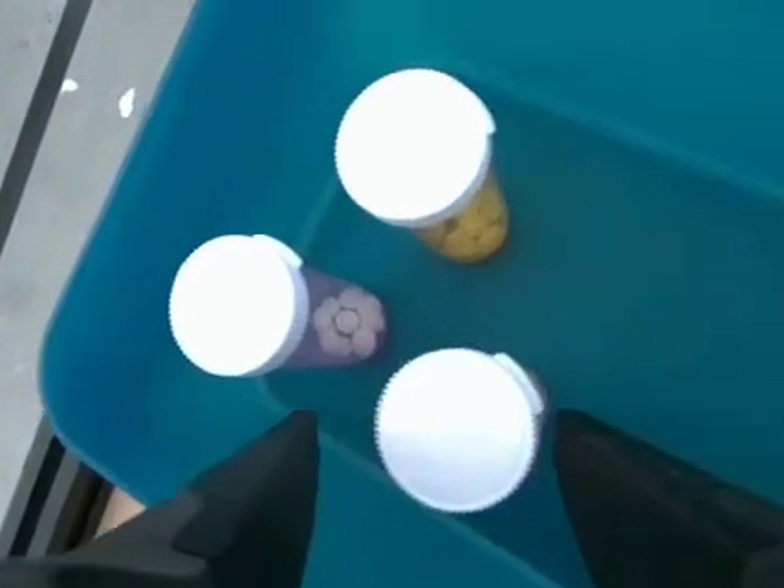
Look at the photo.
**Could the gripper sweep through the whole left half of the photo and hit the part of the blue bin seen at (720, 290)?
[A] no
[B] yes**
[A] no

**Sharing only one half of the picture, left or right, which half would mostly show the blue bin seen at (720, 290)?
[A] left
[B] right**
[B] right

